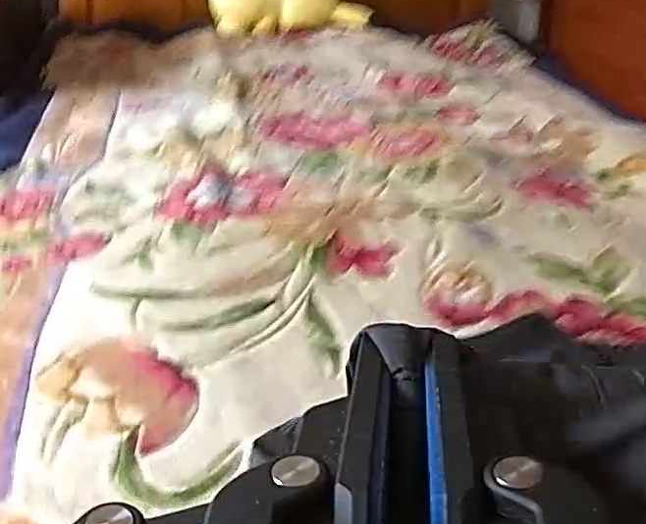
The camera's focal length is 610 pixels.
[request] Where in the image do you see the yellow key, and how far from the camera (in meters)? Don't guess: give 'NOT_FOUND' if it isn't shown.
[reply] NOT_FOUND
[request] Has point <515, 213> got more than 0.4m of space between it and the camera? Answer yes or no.
[reply] Yes
[request] Can you see a flowered blanket? Answer yes or no.
[reply] Yes
